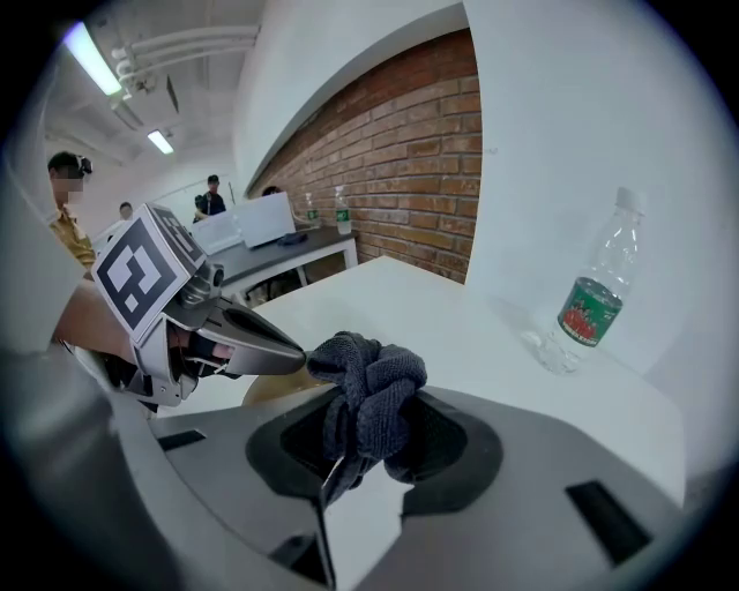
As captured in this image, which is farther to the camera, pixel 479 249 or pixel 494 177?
pixel 479 249

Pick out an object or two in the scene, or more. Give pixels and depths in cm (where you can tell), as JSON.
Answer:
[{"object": "green label", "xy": [589, 303]}, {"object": "cloth", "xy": [371, 386], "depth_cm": 8.4}]

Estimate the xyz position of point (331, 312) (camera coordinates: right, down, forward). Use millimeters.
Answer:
(-76, 26, 305)

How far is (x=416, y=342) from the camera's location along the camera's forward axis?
23.5 centimetres

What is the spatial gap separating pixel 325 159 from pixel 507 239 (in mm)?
966

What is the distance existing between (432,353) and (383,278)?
8.50 inches

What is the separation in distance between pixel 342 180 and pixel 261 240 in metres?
0.524

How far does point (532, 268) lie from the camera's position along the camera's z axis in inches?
8.64

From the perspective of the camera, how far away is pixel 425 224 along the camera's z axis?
544 millimetres

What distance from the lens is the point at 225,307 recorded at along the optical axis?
14.1cm

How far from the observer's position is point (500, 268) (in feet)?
0.868

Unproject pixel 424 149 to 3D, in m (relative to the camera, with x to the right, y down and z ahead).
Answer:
(0.149, -0.443, 0.418)

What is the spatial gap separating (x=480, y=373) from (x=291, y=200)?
67.68 inches

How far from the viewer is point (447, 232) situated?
499 millimetres

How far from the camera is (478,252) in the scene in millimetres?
288

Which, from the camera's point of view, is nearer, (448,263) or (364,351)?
(364,351)

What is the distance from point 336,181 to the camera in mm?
784

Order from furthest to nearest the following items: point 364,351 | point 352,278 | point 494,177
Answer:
point 352,278 → point 494,177 → point 364,351
